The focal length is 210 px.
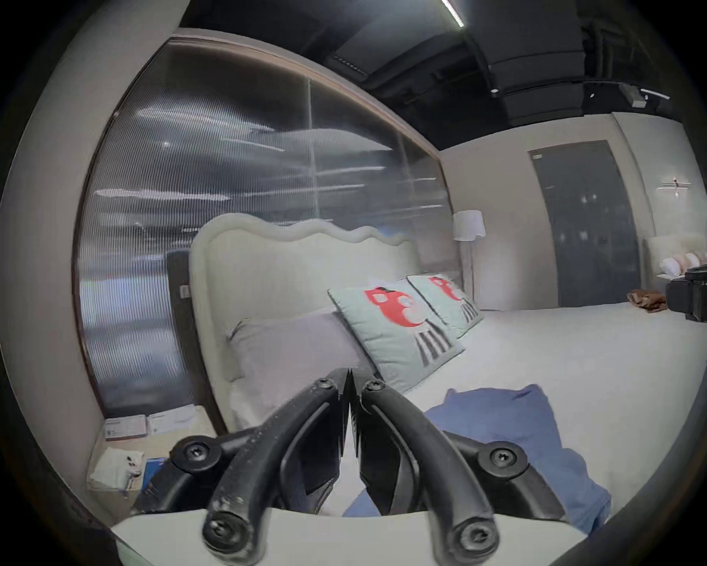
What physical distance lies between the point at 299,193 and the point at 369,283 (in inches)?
24.28

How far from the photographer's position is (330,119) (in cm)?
123.1

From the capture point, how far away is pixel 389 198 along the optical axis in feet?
5.234

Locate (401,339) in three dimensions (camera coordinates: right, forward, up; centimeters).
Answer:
(14.1, 59.2, -16.9)

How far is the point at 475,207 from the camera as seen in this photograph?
8.416 ft

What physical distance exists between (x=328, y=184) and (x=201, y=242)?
785mm

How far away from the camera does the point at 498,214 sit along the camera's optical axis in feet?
7.678

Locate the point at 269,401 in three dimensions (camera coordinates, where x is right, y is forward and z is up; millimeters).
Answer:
(-204, 429, -288)

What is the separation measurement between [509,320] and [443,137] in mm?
3183

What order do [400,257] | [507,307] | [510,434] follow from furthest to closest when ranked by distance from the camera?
[507,307] > [400,257] > [510,434]

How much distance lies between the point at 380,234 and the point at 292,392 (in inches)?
44.44

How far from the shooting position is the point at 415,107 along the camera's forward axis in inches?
107.03

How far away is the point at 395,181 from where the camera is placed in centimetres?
172.3

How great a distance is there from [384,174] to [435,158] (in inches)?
72.54

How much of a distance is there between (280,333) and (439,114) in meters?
4.018

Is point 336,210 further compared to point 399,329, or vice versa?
point 336,210

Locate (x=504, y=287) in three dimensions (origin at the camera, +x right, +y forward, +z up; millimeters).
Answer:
(2031, 2371, -65)

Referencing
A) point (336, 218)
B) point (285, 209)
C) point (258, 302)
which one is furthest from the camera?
point (336, 218)

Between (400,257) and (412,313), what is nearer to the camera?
(412,313)

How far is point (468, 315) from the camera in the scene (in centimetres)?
98.2

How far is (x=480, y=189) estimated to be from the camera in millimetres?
2466

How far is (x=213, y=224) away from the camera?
0.666 metres

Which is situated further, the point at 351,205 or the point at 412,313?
the point at 351,205
